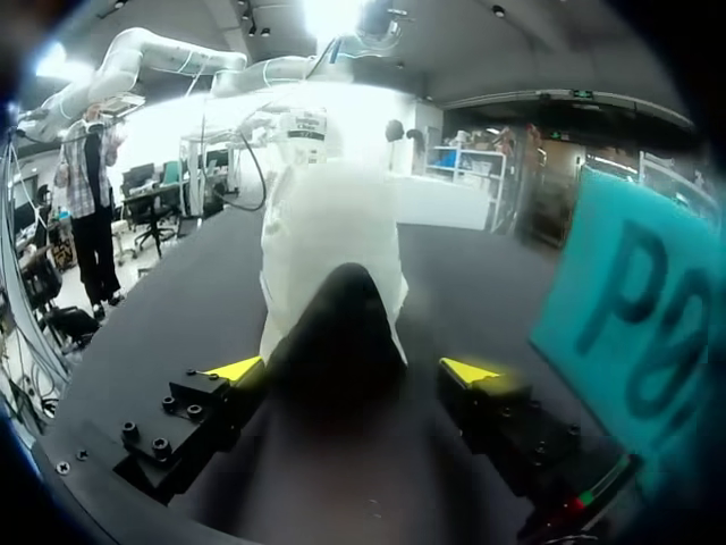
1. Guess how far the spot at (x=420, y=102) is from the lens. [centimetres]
403.7
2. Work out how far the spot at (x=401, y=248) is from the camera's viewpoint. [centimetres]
35.7
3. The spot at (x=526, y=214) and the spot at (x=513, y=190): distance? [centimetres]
45.2
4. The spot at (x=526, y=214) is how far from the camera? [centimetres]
285.0
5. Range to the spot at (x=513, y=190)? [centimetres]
273.4
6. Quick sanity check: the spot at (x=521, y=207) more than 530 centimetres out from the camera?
No.
